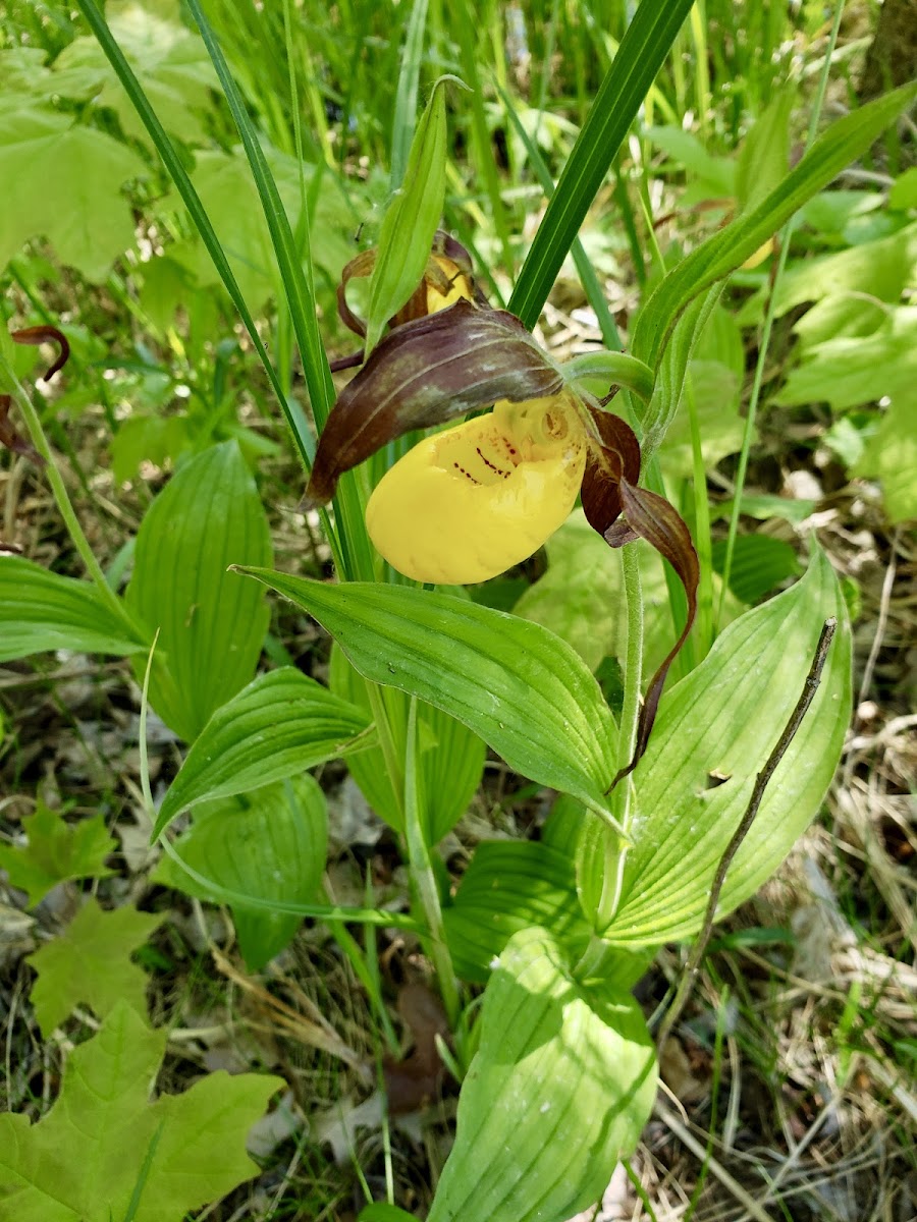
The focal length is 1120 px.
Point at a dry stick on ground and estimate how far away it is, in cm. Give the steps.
Pixel: (745, 829)
Edge pixels: (660, 1056), (832, 616)
Apparent size = √((832 - 660)² + (1056 - 616)²) = 472 px
Actual size ≈ 10.3 cm
Distance = focal length · actual size / apparent size = 1120 · 10.3 / 472 = 24.4 cm
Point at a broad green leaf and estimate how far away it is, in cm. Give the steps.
Pixel: (738, 752)
Edge pixels: (642, 942), (829, 564)
Apparent size = √((829 - 642)² + (942 - 564)²) = 422 px
Actual size ≈ 10.7 cm
Distance = focal length · actual size / apparent size = 1120 · 10.7 / 422 = 28.4 cm
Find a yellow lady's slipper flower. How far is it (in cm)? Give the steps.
Pixel: (490, 454)
Edge pixels: (343, 316), (689, 627)
Apparent size = √((689 - 343)² + (627 - 316)²) = 465 px
Actual size ≈ 9.1 cm
Distance = focal length · actual size / apparent size = 1120 · 9.1 / 465 = 21.9 cm
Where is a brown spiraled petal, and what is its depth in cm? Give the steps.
Pixel: (687, 570)
Edge pixels: (631, 771), (662, 497)
Apparent size = √((662 - 631)² + (771 - 497)²) = 276 px
Actual size ≈ 5.3 cm
Distance = focal length · actual size / apparent size = 1120 · 5.3 / 276 = 21.5 cm
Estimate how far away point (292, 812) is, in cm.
33.6
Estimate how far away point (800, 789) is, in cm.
28.3
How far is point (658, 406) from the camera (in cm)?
21.2
